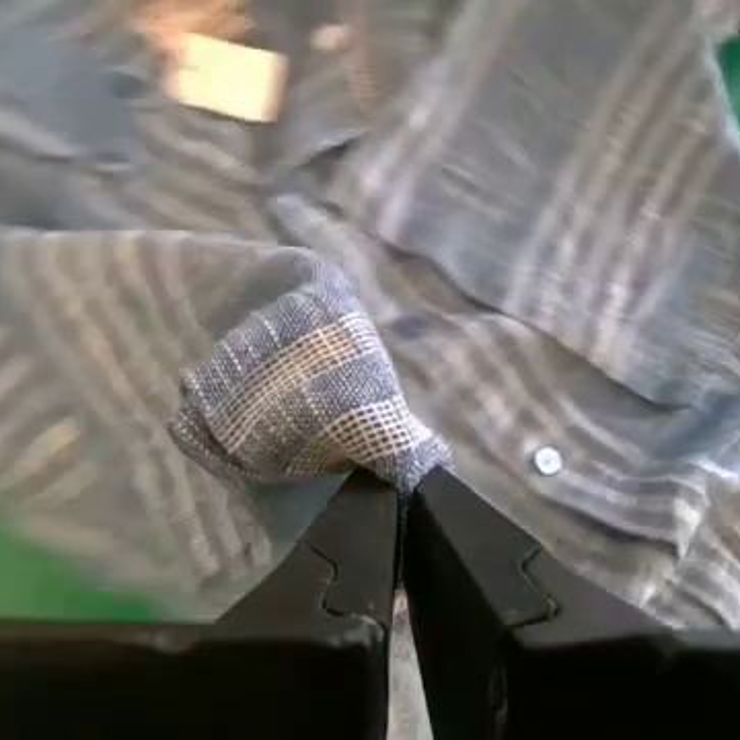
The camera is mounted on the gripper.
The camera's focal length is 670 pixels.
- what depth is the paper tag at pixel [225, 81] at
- Approximately 31.9 cm.
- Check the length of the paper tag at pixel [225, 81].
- Approximately 5.4 cm.
